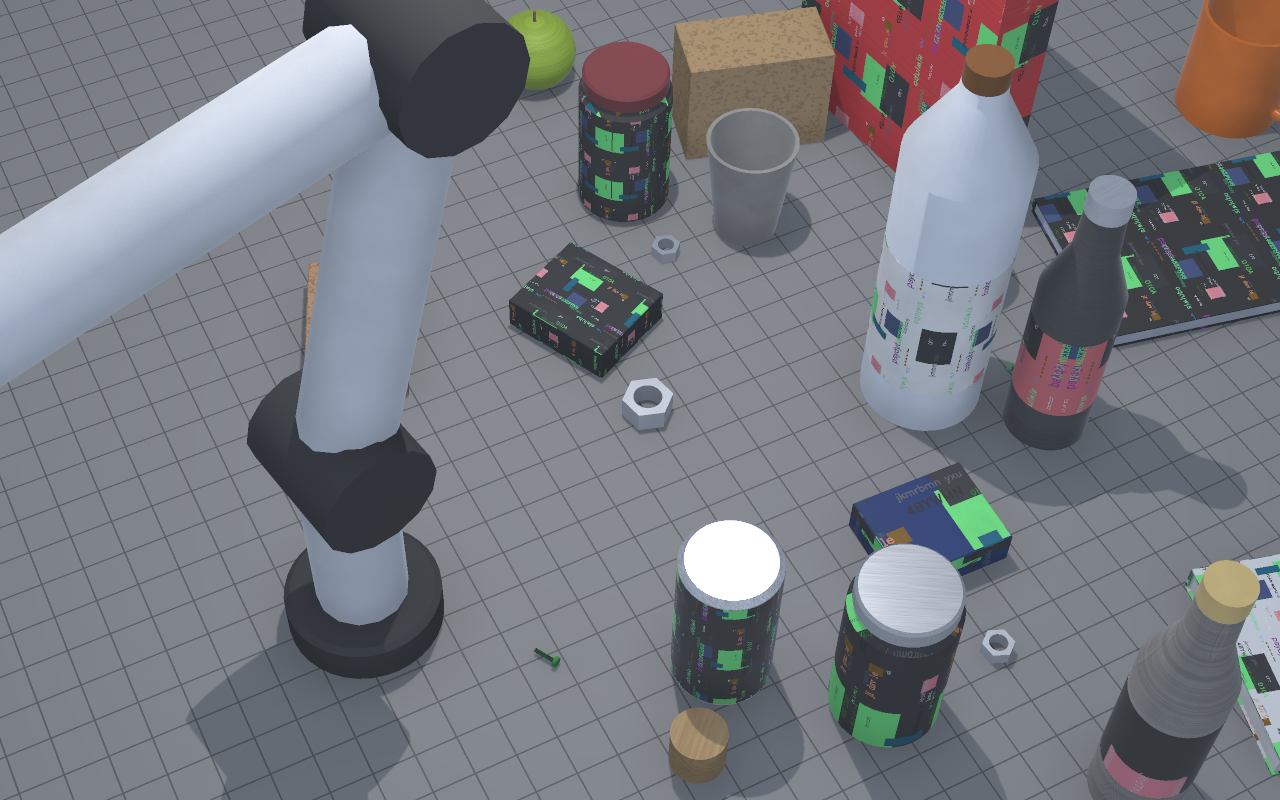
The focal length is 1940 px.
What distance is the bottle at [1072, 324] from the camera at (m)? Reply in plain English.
Relative to the camera, the bottle at [1072, 324] sits at a depth of 1.27m.
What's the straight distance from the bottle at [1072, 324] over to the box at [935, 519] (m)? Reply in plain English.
The Euclidean distance from the bottle at [1072, 324] to the box at [935, 519] measures 0.16m.
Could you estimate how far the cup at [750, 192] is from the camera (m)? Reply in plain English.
The depth of the cup at [750, 192] is 1.44m.
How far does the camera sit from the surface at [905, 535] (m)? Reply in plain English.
The camera's distance to the surface at [905, 535] comes out to 1.30m.
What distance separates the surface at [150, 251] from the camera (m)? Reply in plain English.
The camera depth at the surface at [150, 251] is 0.90m.
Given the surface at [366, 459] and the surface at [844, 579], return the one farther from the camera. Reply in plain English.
Looking at the surface at [366, 459] and the surface at [844, 579], the one further back is the surface at [844, 579].
